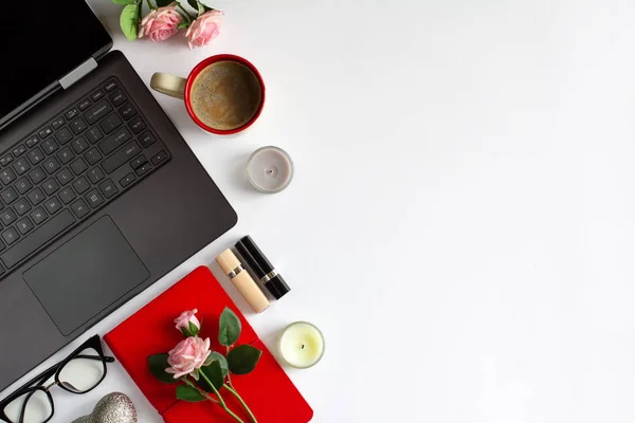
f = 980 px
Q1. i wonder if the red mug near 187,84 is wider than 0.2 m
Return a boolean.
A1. false

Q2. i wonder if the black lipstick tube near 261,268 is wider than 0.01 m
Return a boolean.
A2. true

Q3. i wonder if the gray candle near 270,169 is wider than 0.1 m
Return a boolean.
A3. false

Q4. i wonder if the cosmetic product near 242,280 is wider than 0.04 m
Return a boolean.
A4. false

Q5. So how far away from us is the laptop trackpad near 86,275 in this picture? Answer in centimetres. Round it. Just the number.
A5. 102

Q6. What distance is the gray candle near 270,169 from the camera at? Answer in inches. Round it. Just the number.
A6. 42

